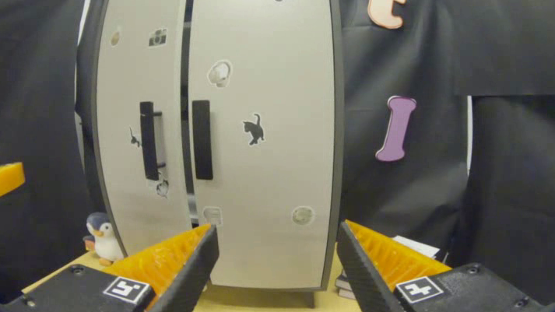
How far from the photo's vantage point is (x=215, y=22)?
14.74 inches

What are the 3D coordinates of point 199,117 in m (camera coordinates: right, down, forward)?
(-0.129, -0.070, 0.396)

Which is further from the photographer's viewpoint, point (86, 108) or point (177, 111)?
point (86, 108)

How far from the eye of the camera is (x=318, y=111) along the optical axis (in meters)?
0.40

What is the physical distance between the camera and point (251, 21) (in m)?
0.37

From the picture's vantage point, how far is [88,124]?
39.84 inches

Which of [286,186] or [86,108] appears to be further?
[86,108]

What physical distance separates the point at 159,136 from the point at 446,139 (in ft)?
3.48

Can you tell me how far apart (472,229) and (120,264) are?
114.4cm

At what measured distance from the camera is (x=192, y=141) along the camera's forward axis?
40.7 cm

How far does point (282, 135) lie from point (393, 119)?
687mm

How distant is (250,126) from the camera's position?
16.01 inches

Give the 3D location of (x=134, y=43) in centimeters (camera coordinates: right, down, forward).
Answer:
(-28.5, -24.2, 38.5)

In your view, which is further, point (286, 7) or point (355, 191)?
point (355, 191)

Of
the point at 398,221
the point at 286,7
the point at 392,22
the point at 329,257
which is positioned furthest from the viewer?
the point at 398,221

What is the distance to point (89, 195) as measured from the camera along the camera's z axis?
3.461 ft

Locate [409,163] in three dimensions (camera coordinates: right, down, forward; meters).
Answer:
(0.557, 0.050, 0.950)

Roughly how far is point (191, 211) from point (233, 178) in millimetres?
126

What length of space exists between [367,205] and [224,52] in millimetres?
907

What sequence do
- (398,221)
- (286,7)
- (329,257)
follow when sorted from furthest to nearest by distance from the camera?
1. (398,221)
2. (329,257)
3. (286,7)

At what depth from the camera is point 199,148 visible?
0.41 meters

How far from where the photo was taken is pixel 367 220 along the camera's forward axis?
1034 mm

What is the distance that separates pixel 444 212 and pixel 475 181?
261 mm
